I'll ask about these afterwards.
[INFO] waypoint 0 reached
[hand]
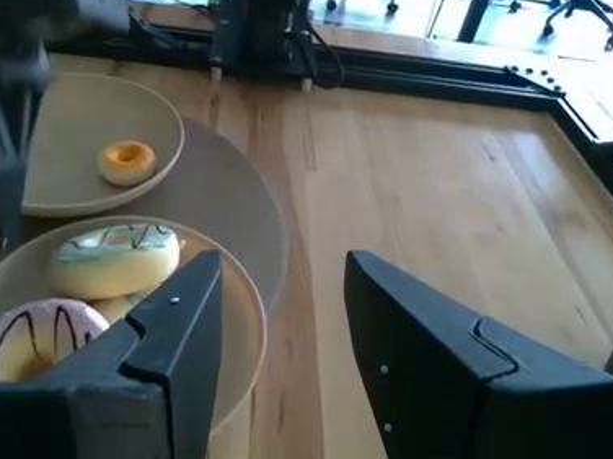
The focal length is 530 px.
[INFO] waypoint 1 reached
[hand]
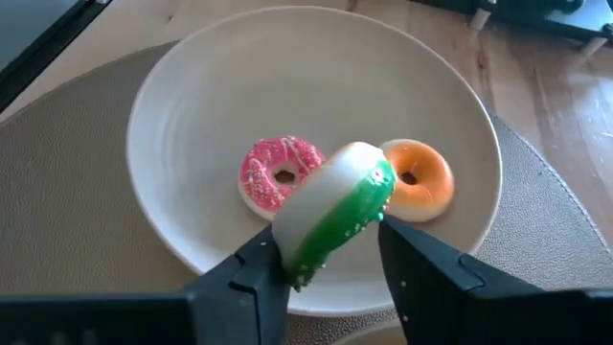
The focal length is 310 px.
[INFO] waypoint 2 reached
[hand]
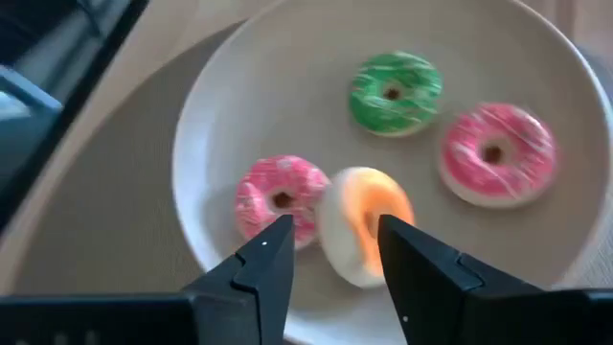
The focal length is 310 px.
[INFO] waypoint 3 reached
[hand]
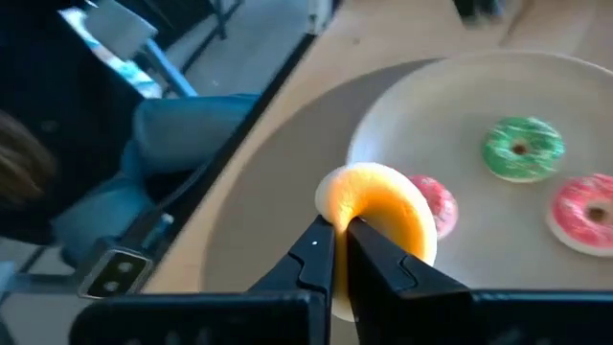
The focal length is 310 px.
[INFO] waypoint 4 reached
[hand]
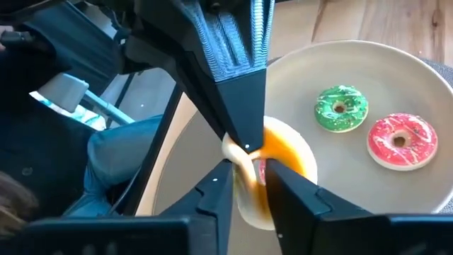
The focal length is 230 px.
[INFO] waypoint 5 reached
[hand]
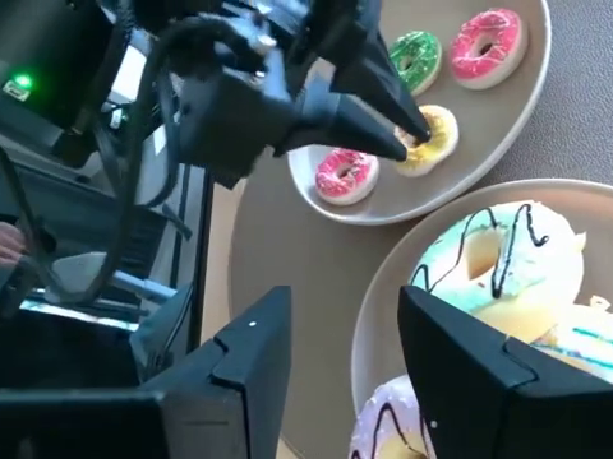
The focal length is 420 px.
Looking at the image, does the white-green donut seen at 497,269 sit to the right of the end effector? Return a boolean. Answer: true
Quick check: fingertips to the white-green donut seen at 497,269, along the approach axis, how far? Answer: About 66 millimeters.
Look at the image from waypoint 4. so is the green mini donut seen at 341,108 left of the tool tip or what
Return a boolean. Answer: false
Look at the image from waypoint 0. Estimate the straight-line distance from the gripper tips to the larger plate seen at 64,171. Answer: Distance is 388 millimeters.
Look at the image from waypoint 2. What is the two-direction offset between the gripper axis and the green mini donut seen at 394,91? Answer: You'd go 36 millimeters to the right and 38 millimeters up.
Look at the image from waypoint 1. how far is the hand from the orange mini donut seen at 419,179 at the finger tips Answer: Estimated at 90 millimeters.
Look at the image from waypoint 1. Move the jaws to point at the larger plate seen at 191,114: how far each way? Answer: Move 82 millimeters to the left and 24 millimeters up to align with the larger plate seen at 191,114.
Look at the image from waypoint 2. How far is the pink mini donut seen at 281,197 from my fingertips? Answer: About 54 millimeters from the pink mini donut seen at 281,197.
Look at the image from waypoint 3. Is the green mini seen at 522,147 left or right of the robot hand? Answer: Right, as far as I can tell.
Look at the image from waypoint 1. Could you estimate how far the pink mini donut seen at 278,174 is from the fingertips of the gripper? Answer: Estimated at 74 millimeters.
